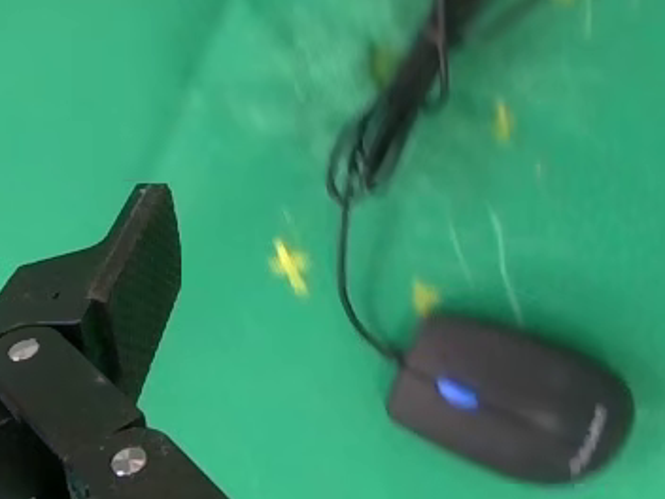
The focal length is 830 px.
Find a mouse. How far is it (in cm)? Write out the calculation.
Location: (503, 395)
Endpoints: (403, 355), (619, 446)
Span in pixels = sqrt((619 - 403)^2 + (446 - 355)^2) = 234 px
Actual span ≈ 9.9 cm
Distance from the camera = focal length * actual span / span in pixels = 830 * 9.9 / 234 = 35.1 cm
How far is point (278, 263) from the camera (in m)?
0.308
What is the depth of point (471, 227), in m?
0.325
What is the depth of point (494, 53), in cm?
30.8
